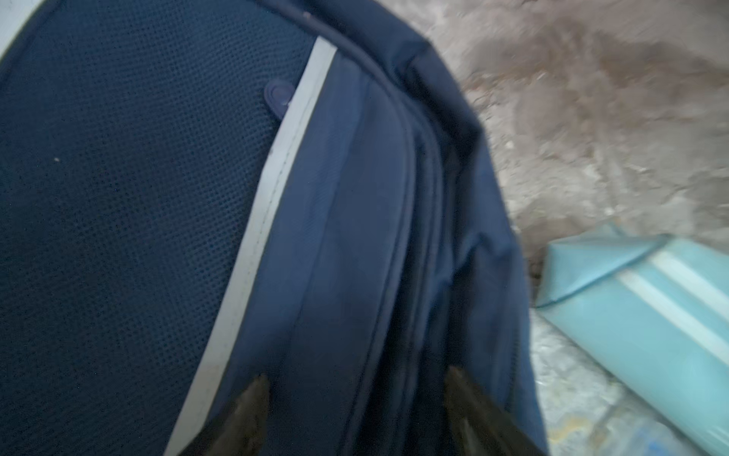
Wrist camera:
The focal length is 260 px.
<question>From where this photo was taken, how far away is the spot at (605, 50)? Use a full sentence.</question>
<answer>The distance from the camera to the spot at (605, 50) is 8.6in.</answer>
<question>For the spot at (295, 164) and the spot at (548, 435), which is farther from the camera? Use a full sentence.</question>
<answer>Given the spot at (295, 164) and the spot at (548, 435), the farther one from the lens is the spot at (548, 435).</answer>
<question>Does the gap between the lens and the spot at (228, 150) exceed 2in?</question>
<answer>yes</answer>
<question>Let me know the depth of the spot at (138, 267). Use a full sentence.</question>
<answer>As far as I can tell, the spot at (138, 267) is 3.7in from the camera.</answer>
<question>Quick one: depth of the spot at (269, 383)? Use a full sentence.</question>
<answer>Measured from the camera, the spot at (269, 383) is 3.8in away.</answer>
